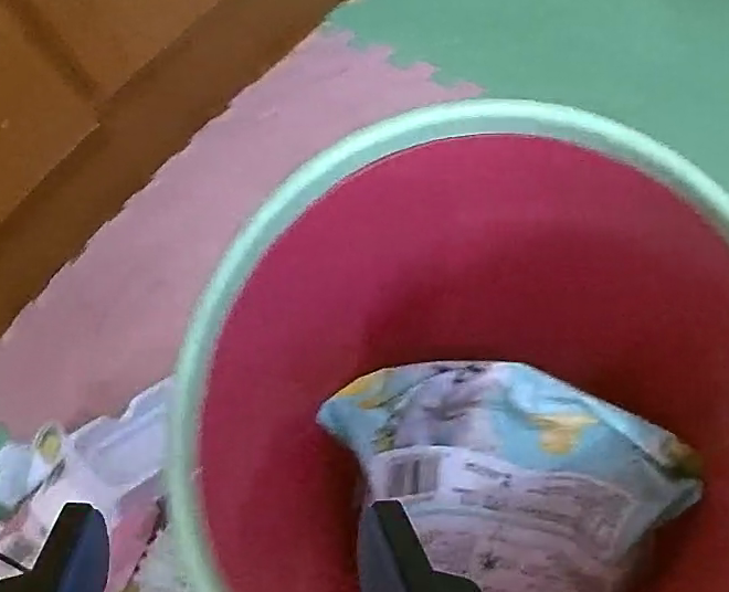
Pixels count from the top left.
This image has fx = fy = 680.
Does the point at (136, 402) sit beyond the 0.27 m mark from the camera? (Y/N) Y
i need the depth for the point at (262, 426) 0.310 m
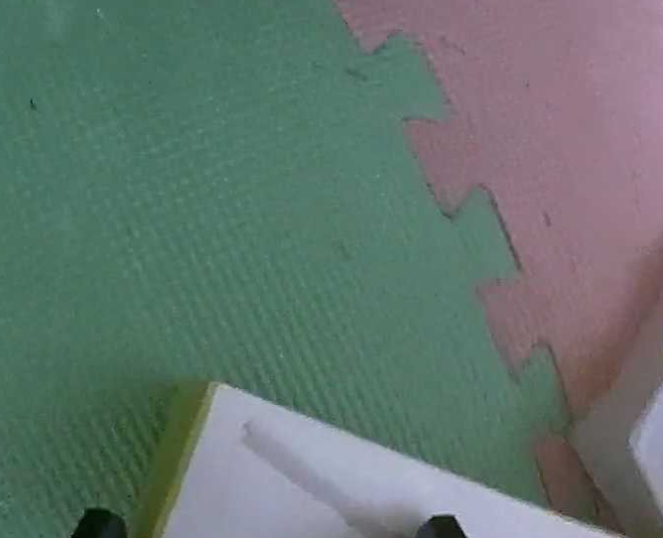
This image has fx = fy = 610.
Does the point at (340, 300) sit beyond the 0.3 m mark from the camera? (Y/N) N
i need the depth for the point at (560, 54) 0.227 m
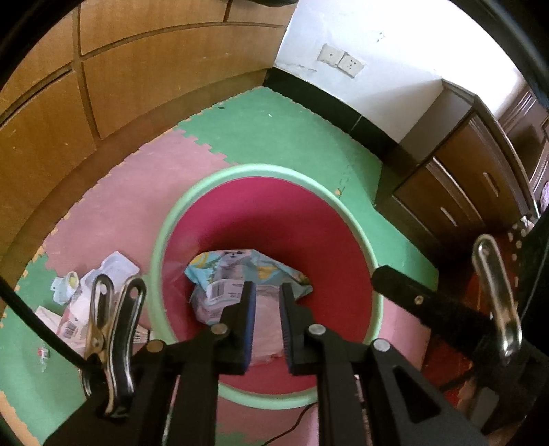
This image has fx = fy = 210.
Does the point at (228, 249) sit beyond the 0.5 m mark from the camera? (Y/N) N
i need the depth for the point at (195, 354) 0.065 m
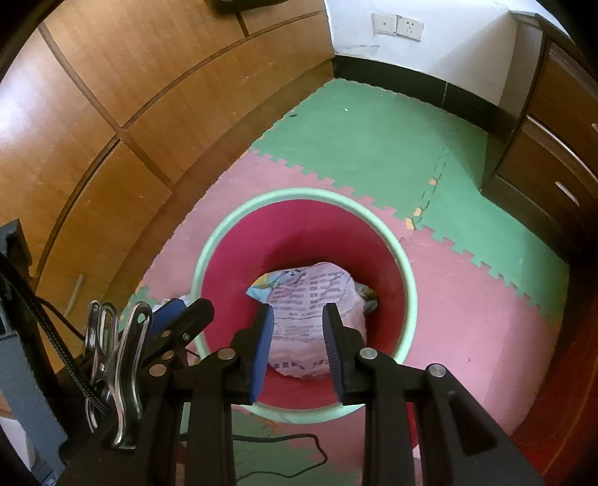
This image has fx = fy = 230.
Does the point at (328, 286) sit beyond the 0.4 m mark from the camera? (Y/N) N
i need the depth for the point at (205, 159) 0.585 m
